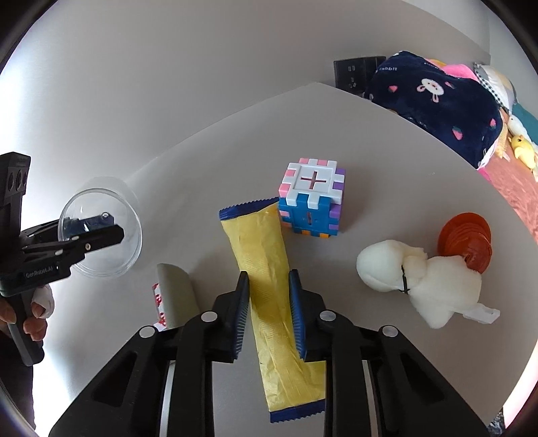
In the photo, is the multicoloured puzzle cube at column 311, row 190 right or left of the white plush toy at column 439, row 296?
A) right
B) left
B)
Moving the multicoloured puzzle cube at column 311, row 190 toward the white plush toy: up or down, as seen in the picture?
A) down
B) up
A)
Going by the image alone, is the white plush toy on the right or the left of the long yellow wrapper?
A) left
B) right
B)
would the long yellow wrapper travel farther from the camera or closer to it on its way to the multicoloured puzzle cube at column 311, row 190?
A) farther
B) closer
A)
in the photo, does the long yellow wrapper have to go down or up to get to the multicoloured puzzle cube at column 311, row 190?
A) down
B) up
B)
